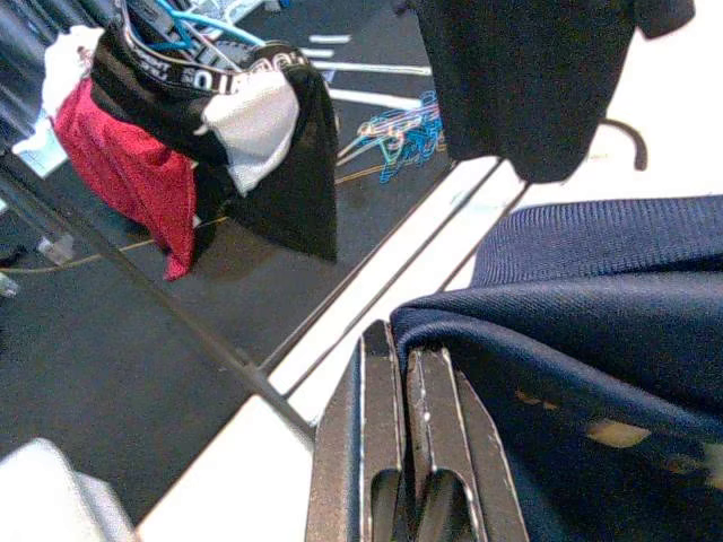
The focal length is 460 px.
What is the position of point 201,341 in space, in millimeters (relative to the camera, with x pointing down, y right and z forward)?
(97, -217, 605)

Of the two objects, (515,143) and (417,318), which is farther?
(515,143)

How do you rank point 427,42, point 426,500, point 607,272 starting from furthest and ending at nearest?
point 427,42, point 607,272, point 426,500

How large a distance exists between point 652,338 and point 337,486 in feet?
0.19

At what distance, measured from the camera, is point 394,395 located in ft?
0.25

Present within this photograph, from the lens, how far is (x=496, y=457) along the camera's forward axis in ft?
0.22

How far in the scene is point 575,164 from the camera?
893 millimetres

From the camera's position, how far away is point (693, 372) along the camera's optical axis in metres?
0.08

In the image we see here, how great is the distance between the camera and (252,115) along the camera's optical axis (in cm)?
47.5

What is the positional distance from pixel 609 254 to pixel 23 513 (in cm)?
91.3

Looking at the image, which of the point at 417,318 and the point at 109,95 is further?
the point at 109,95

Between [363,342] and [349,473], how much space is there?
26mm

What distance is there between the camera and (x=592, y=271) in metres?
0.09

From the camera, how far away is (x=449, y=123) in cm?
92.5

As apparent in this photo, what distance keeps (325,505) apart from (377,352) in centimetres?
2.7

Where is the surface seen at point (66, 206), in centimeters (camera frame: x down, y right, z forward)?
(-6.2, -29.7, 45.1)

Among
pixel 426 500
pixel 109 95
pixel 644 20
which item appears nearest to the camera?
pixel 426 500

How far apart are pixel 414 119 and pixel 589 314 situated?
4.910 ft

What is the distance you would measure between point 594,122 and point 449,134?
27.7 centimetres

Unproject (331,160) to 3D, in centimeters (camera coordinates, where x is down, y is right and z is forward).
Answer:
(-12.6, -4.0, 53.8)

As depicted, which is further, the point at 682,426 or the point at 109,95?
the point at 109,95

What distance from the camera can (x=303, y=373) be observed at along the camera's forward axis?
1070 mm

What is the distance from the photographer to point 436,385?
7.6 cm
